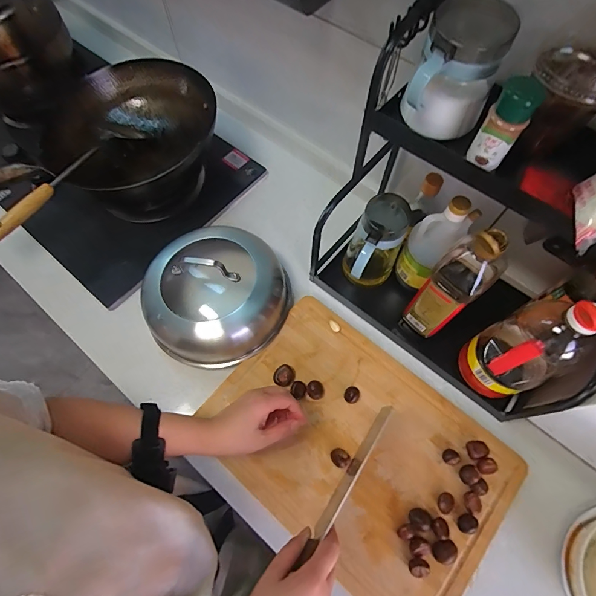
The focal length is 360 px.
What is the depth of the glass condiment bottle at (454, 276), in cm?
49.9
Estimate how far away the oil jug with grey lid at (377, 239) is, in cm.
60.8
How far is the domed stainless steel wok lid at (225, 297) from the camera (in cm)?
59.8
